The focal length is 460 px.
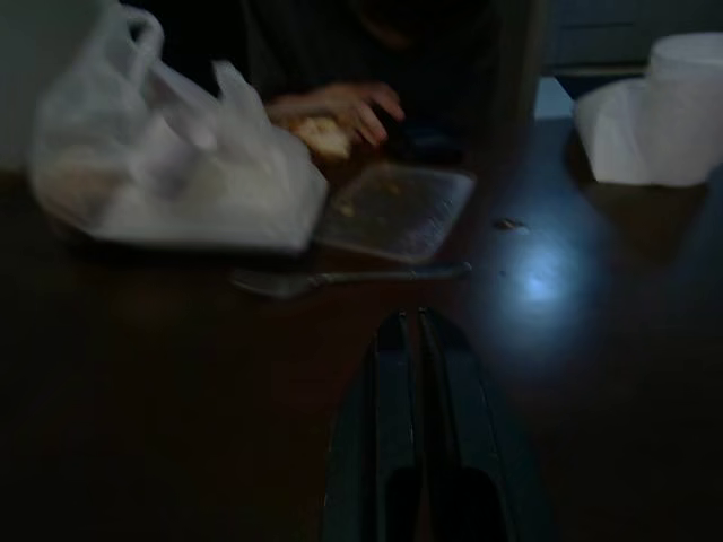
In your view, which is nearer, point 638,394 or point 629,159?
point 638,394

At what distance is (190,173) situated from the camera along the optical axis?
1.105ft

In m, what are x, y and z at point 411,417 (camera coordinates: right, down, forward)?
(0.008, 0.024, 0.072)

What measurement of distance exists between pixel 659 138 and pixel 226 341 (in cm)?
42.0

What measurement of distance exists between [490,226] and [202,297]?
0.240 metres

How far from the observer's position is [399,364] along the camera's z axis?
8.1 cm

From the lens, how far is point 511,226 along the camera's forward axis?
1.273ft

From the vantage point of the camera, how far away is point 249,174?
0.355m

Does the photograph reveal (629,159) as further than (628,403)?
Yes

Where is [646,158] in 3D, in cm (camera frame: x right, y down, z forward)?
(27.2, -10.3, 43.3)

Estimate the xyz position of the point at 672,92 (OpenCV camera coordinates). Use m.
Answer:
(0.273, -0.153, 0.398)

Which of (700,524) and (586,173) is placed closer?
(700,524)

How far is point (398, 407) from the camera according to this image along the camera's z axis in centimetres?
7.3

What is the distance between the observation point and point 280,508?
0.197 metres

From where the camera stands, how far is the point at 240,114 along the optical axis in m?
0.373

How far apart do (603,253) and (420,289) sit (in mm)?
148

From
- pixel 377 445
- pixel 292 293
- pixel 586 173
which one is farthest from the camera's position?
pixel 586 173

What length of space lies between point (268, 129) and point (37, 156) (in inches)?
7.42

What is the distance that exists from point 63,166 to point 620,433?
418 millimetres

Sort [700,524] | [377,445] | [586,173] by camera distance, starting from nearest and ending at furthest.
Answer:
[377,445] → [700,524] → [586,173]

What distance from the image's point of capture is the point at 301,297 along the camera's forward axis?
0.326 metres

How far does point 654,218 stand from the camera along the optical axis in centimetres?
38.8

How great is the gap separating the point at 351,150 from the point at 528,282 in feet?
1.014
